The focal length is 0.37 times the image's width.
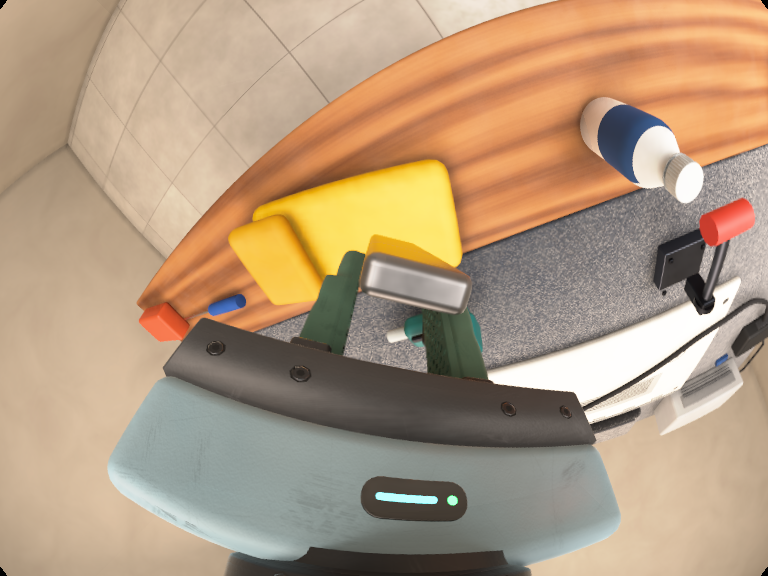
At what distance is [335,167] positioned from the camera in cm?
29.3

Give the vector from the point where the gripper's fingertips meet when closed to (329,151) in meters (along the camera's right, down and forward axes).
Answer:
(-0.064, -0.141, 0.127)

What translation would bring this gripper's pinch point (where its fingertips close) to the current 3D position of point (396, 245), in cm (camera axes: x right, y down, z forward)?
(0.0, -1.4, -2.0)

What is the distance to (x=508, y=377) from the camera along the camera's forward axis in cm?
53.3

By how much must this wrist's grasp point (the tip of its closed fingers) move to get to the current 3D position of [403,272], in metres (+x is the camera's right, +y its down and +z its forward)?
(0.000, 0.001, -0.070)

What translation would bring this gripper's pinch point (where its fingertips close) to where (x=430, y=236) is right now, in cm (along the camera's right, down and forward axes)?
(4.5, -5.0, 15.1)

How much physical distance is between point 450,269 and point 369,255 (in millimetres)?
25

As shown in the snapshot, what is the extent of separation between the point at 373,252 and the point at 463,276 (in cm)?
2.8

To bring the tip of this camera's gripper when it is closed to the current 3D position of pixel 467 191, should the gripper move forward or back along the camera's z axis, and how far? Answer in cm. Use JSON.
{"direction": "forward", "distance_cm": 14.3}

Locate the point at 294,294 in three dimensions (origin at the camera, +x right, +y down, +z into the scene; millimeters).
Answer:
(-115, 8, 355)

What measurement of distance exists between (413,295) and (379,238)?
0.079m

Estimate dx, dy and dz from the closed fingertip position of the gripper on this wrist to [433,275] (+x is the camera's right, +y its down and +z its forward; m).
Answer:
(0.009, 0.002, -0.069)

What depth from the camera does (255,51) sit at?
0.699 m

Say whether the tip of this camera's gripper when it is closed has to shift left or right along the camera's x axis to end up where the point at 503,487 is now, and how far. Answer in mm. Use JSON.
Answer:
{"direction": "right", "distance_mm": 18}

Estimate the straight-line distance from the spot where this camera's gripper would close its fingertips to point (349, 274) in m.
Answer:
0.036

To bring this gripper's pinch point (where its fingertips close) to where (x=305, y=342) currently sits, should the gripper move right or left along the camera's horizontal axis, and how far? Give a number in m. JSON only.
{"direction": "left", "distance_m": 0.028}

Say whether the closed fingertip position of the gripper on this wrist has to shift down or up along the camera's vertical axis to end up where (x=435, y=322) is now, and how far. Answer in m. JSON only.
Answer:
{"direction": "down", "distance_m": 0.020}

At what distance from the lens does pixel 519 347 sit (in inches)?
19.33

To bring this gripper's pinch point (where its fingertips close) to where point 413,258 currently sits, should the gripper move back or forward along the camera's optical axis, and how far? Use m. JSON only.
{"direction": "back", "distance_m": 0.063}

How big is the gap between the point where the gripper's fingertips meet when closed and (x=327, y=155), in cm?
20.1
